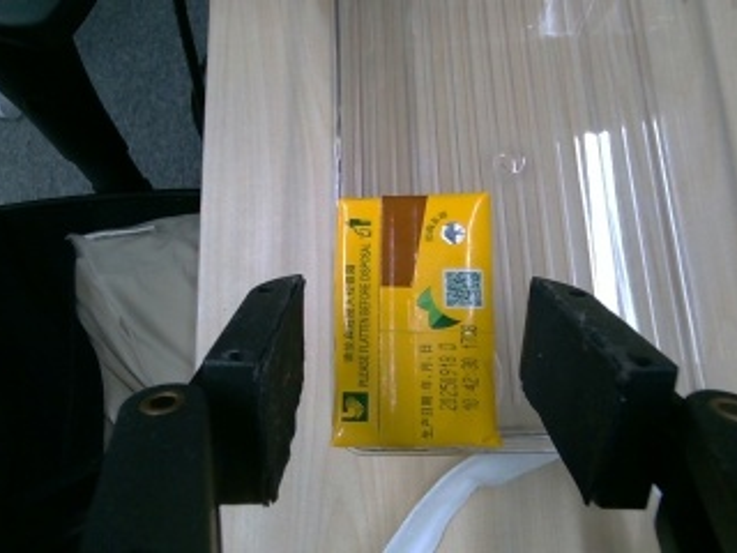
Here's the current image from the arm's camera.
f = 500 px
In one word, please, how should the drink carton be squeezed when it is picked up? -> Gently
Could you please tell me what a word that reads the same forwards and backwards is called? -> A palindrome
What's the distance to pixel (x=385, y=459) from the camera position? -> The distance from the camera to pixel (x=385, y=459) is 0.223 m.
Which sits further from the lens, pixel (x=457, y=496) or pixel (x=671, y=70)? -> Comparing how far pixel (x=671, y=70) and pixel (x=457, y=496) are from the camera, the farther is pixel (x=671, y=70).
In this picture, how far from the camera is pixel (x=590, y=330)? -> Seen from the camera, pixel (x=590, y=330) lies at a depth of 0.077 m.
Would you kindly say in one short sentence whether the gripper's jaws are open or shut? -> The gripper's jaws are open.
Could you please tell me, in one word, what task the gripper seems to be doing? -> Grasping
What's the z-distance of the carton at (x=413, y=316) from the camera? -> Seen from the camera, the carton at (x=413, y=316) lies at a depth of 0.122 m.
